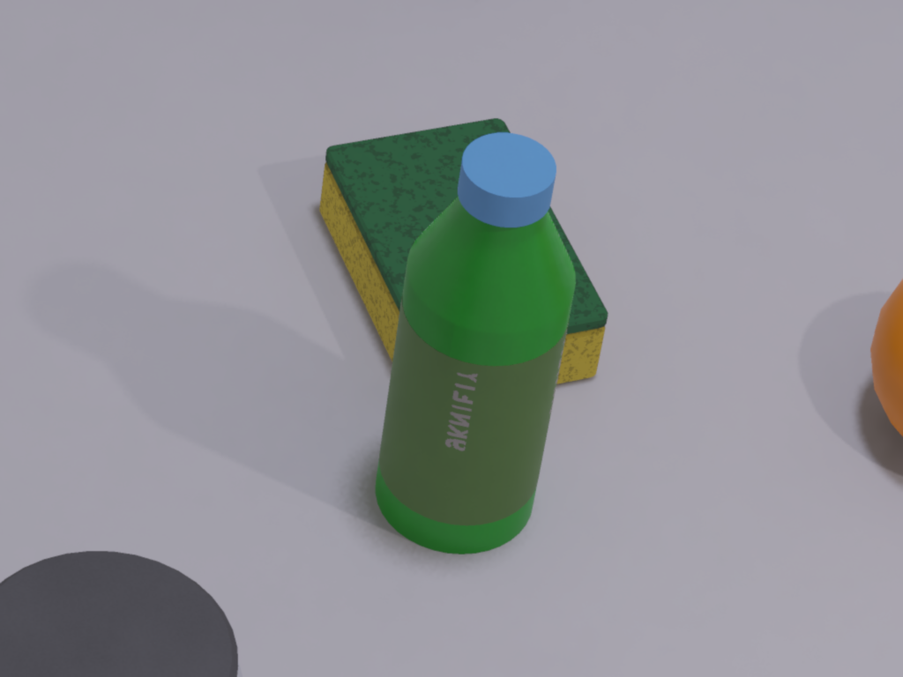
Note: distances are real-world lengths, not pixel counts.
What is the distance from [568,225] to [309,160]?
0.10 meters

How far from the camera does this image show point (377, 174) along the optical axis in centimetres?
128.8

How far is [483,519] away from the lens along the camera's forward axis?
1.20m

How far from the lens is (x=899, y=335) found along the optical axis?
4.029ft

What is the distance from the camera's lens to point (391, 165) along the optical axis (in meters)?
1.29

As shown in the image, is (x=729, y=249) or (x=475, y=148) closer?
(x=475, y=148)

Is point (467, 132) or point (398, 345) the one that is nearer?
point (398, 345)

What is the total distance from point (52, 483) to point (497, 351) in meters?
0.17

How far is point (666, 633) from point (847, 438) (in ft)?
0.39

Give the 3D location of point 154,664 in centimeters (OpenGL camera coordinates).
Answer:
(-8.6, -9.4, -102.4)

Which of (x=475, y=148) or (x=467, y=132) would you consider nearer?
(x=475, y=148)

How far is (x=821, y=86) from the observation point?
1.40 m

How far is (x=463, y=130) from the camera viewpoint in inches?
51.55

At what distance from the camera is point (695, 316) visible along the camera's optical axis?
4.269 ft

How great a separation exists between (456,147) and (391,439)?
0.508ft

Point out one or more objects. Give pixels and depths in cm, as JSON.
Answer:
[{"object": "bottle", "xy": [477, 355], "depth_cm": 113.8}]

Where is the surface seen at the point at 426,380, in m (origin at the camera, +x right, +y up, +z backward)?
(-0.008, -0.014, -1.155)

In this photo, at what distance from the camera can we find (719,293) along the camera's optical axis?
4.300ft
